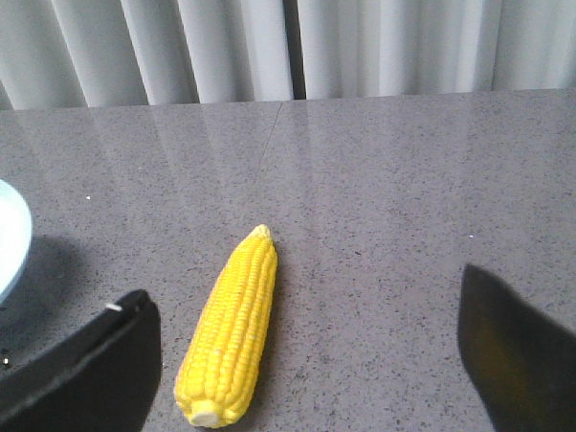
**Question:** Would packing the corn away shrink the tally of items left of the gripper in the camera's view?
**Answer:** yes

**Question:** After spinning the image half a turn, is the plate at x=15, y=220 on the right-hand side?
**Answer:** yes

